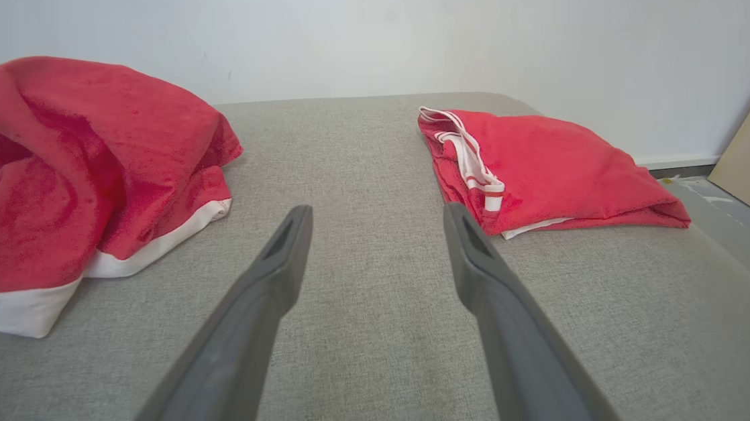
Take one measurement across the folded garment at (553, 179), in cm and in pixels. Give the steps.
Physical size ≈ 19.1 cm
Edge pixels: (435, 170), (663, 188)
Apparent size = √((663 - 435)² + (188 - 170)²) = 229 px
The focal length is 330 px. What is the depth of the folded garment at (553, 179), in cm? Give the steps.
Depth = focal length × physical size / apparent size = 330 × 19.1 / 229 = 27.5 cm
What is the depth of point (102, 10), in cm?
50.3
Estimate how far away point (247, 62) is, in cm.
58.6
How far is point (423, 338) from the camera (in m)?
0.19
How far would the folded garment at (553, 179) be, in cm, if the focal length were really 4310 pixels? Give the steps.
Depth = focal length × physical size / apparent size = 4310 × 19.1 / 229 = 359.5 cm
